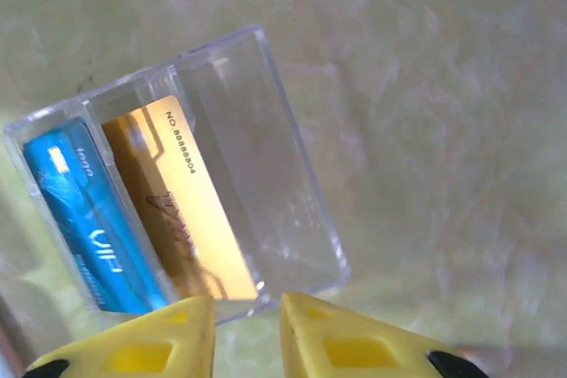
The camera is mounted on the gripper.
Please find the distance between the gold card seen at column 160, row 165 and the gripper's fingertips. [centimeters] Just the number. 8.0
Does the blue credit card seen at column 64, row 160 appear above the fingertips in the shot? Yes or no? Yes.
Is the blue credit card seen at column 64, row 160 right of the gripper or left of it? left
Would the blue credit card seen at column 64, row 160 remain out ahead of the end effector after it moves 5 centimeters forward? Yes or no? Yes.
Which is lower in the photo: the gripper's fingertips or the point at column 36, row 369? The point at column 36, row 369.
